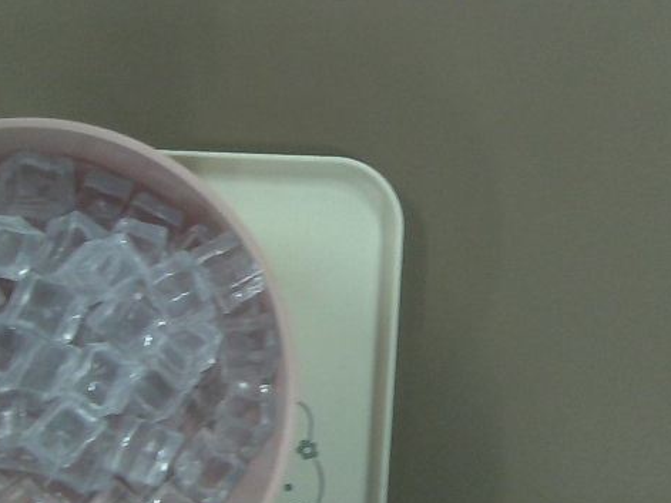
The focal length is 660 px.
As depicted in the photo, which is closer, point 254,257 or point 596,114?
point 254,257

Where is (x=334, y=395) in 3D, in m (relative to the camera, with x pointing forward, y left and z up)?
(0.334, 0.001, -0.072)

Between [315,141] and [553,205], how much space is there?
12.4cm

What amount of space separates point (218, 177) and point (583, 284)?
0.627 feet

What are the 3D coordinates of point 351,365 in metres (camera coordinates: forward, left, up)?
(0.333, -0.008, -0.057)

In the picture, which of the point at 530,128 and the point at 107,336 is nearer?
the point at 107,336

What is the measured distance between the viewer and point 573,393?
0.332 meters

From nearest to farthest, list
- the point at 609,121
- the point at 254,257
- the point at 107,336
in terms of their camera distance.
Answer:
the point at 254,257
the point at 107,336
the point at 609,121

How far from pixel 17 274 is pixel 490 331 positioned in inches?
8.53

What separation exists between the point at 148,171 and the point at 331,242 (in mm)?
101

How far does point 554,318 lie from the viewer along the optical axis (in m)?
0.331

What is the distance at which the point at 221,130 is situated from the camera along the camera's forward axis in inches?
13.22

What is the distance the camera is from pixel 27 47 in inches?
13.34

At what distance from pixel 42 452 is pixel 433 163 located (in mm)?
219

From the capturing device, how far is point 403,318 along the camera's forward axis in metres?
0.334

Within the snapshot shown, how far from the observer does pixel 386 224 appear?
0.331 m

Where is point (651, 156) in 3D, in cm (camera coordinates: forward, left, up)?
(32.7, -15.9, 4.8)

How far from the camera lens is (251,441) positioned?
11.13 inches

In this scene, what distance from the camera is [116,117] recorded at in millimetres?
338

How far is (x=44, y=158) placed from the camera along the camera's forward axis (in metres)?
0.267

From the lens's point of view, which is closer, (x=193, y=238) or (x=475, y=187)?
(x=193, y=238)

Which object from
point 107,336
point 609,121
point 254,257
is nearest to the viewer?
point 254,257

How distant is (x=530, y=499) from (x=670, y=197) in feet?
0.549
